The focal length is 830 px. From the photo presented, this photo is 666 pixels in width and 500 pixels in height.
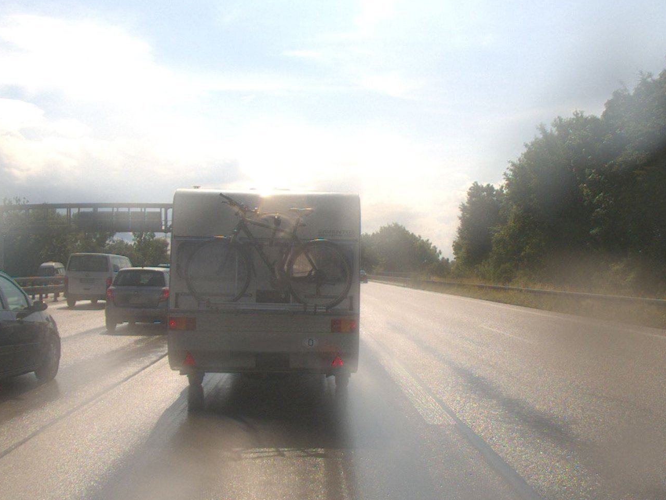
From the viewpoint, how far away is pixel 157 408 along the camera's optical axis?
909 cm

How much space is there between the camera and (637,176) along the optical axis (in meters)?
33.4

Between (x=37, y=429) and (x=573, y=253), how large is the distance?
134 feet

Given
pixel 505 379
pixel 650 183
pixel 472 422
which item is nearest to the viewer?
pixel 472 422

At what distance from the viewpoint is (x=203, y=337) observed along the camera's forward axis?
9.04 m

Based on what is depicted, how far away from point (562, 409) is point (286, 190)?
3.90 metres

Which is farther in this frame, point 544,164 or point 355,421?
point 544,164

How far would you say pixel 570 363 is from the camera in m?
14.2

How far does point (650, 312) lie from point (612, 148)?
12420 mm

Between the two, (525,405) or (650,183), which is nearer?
(525,405)

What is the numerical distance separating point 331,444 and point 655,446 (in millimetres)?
3392

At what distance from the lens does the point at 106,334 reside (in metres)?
19.0

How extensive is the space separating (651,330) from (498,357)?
32.1 feet

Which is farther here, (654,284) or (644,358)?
(654,284)

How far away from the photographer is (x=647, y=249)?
117 feet

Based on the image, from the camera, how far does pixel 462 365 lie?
14059 millimetres

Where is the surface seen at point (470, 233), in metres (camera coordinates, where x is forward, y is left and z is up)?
(71.81, -11.86, 1.37)

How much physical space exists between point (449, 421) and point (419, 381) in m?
3.15

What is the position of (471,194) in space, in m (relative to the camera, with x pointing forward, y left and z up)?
(72.29, -12.01, 4.55)

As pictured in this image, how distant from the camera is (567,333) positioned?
21174 millimetres

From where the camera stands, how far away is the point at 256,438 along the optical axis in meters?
7.53

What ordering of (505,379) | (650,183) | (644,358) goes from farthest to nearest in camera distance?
(650,183), (644,358), (505,379)

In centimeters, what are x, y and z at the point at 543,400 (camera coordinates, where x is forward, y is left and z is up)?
(1001, -254, -173)
